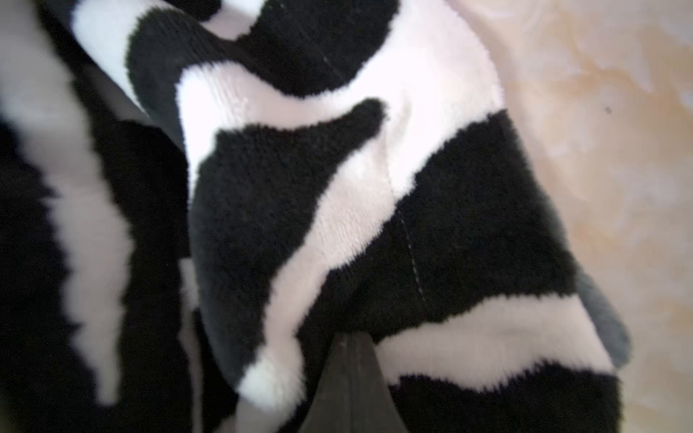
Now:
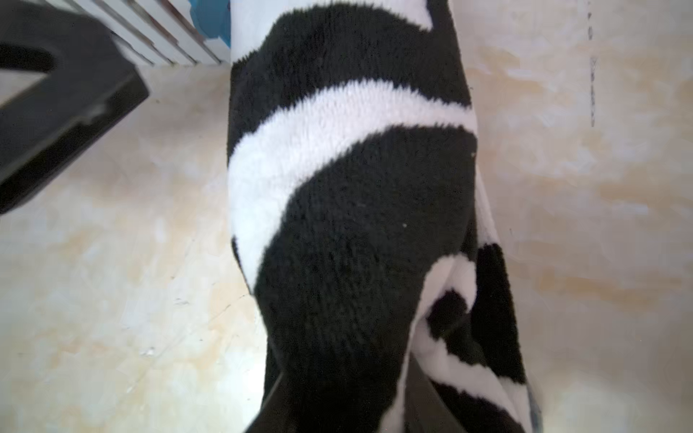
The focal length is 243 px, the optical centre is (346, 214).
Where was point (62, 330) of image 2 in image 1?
out of view
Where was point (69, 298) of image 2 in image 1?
out of view
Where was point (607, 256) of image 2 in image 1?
out of view
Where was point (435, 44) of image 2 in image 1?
moved
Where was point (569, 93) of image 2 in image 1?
out of view
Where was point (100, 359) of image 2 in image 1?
out of view
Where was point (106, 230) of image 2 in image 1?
out of view
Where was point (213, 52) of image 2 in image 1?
out of view
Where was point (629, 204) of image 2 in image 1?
out of view
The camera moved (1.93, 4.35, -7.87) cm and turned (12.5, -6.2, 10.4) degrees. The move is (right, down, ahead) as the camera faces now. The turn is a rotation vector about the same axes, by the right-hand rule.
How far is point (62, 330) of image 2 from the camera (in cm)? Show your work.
Same point in image 1: out of view, so can't triangulate
Depth by eye ≈ 23.2 cm
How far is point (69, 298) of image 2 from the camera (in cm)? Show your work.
Same point in image 1: out of view, so can't triangulate
Depth by eye ≈ 23.8 cm
